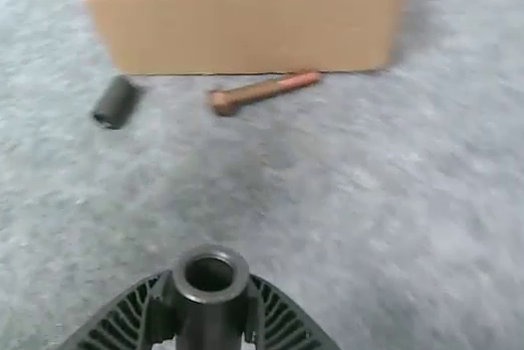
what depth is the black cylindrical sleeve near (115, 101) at Approximately 29.8 centimeters.
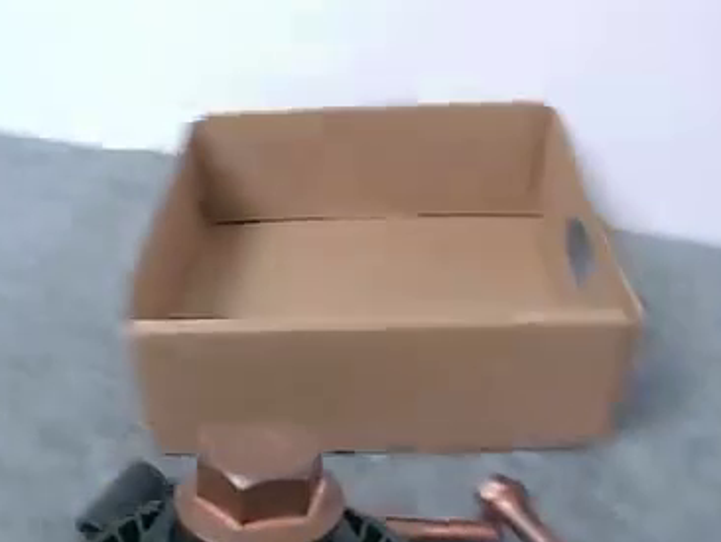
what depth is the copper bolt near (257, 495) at Approximately 11.2 centimeters.
